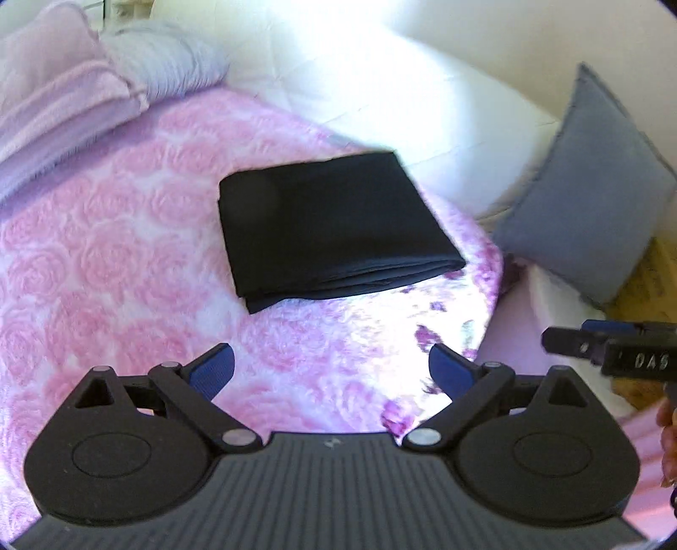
Query: Is the distance from the camera to point (184, 325) smaller than the distance from the camera to point (448, 437)? Return JSON.
Result: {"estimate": false}
Query: need distance point (90, 186) to point (448, 437)
(in inches) Return JSON.
Result: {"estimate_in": 28}
Query: How far does point (90, 186) lie from the point of view of this shot, in inches? Return JSON.
Result: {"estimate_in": 19}
Query: Let me know the depth of point (102, 253). (in inches) Return JSON.
Result: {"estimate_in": 16}
Query: Nearer to camera: point (485, 127), or point (457, 431)? Return JSON.
Result: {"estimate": "point (457, 431)"}
